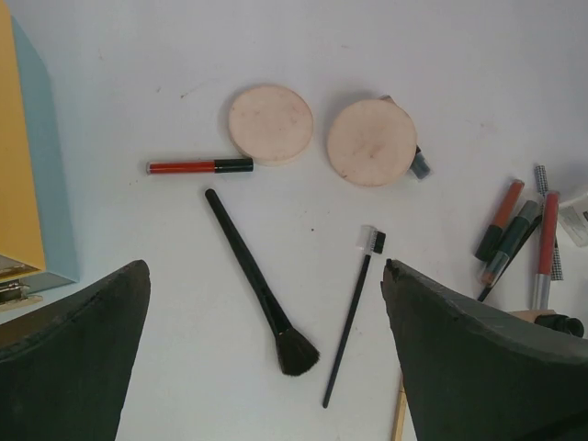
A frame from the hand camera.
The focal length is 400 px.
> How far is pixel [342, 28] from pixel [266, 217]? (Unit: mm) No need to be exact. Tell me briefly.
About 254 mm, straight-line.
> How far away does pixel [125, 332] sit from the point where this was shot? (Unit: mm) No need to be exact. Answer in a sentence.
Its depth is about 120 mm.
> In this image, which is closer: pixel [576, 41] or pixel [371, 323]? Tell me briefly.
Pixel [371, 323], it seems.
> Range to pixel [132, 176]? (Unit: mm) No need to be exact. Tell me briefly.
Roughly 378 mm.
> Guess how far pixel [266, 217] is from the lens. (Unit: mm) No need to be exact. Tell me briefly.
391 mm or so.
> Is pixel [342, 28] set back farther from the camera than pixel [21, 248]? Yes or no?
Yes
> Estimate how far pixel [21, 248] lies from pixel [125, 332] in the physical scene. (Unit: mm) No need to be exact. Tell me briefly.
About 169 mm, straight-line.
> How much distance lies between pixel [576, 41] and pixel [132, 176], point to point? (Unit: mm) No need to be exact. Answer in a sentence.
My estimate is 578 mm.
